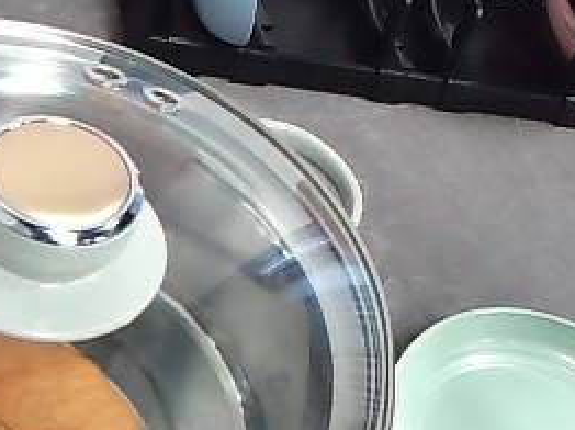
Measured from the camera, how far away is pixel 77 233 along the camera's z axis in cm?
26.5

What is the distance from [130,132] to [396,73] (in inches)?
12.29

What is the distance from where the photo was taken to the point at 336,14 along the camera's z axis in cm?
70.8

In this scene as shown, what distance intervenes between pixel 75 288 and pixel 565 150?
19.72 inches

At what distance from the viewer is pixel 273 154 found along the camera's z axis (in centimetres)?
39.1

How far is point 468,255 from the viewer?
603mm

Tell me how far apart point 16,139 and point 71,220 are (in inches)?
1.22

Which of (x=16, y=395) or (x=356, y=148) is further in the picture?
(x=356, y=148)

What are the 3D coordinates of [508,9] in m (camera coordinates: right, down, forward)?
(0.170, -0.158, 0.777)

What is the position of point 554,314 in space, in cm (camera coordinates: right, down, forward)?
(16.0, 6.0, 59.3)

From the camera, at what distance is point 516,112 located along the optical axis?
2.321 feet

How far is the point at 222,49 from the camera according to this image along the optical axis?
0.61m

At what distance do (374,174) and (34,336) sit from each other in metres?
0.38

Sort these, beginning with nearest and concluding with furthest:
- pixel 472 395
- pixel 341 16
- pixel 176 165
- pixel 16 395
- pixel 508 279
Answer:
pixel 16 395
pixel 176 165
pixel 472 395
pixel 508 279
pixel 341 16

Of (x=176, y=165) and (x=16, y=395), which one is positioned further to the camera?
(x=176, y=165)

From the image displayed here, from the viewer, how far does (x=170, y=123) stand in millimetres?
383

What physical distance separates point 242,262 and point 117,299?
4.91 inches

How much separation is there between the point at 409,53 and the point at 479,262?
0.571ft

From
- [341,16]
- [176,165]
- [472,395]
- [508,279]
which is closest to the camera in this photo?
[176,165]

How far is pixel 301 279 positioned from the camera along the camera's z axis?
37.9cm

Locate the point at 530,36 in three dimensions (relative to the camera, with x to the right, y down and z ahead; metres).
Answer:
(0.185, -0.136, 0.767)

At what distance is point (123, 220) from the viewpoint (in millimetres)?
273
